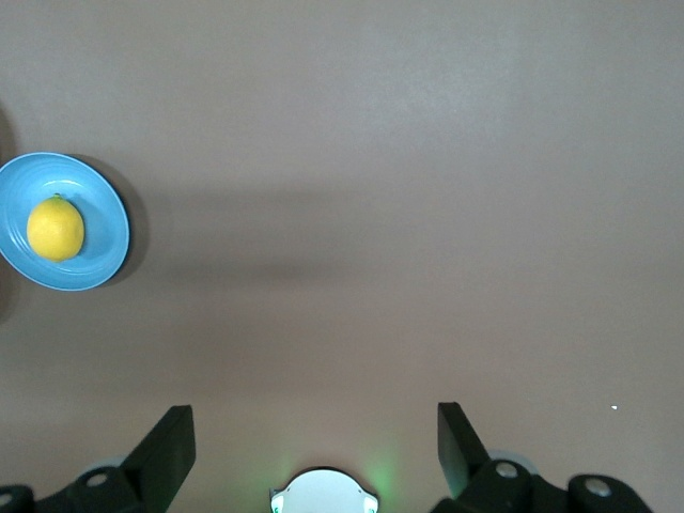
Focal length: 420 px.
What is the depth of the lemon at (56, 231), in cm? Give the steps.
Real span ≈ 7.9 cm
Edge pixels: (38, 204), (73, 256)
Apparent span = √((73 − 38)² + (256 − 204)²) = 63 px
Distance from the camera = focal length × real span / apparent span = 420 × 7.9 / 63 = 52.7 cm
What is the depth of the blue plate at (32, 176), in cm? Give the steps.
Real span ≈ 19.4 cm
Edge pixels: (64, 155), (64, 290)
Apparent span = 290 − 155 = 135 px
Distance from the camera = focal length × real span / apparent span = 420 × 19.4 / 135 = 60.4 cm
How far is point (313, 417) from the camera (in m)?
0.679
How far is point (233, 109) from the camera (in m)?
0.547
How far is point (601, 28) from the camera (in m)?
0.509
